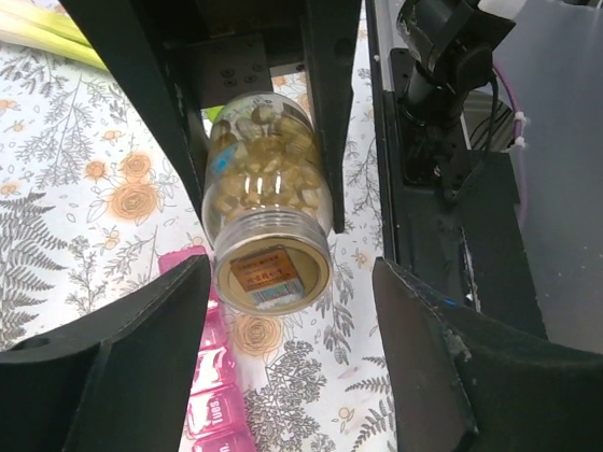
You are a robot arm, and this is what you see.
Prompt: Should you shift left or right to be lined up with the pink organiser strip at pixel (215, 413)?
Response: left

Prompt: How far does the pink organiser strip at pixel (215, 413) lie from the point of view of this shot? Roughly is fine.
Response: 0.29 metres

